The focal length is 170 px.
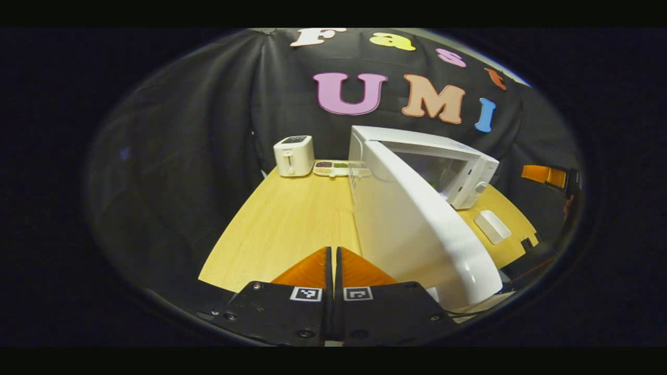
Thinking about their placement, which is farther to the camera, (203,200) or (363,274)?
(203,200)

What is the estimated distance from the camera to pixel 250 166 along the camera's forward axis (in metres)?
0.785

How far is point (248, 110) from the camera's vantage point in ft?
2.134

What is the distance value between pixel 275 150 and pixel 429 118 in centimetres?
73.0

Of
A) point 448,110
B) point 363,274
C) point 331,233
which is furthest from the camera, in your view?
point 448,110

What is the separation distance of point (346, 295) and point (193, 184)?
2.091ft

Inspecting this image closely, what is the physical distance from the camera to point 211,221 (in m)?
0.542

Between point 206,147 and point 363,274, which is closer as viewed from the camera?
point 363,274

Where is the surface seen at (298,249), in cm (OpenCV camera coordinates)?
(-7.7, 14.4, 32.8)

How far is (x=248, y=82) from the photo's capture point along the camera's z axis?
1.835 feet

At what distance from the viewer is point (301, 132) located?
760 millimetres

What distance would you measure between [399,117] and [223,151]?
2.628ft

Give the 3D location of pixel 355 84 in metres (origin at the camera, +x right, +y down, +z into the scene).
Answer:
(0.092, -0.533, 0.593)

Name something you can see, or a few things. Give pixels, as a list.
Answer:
- door [417,228]

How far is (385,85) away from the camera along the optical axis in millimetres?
576

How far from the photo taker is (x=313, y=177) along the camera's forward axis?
24.53 inches

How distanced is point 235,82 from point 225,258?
77.9cm

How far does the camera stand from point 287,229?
37.8 centimetres
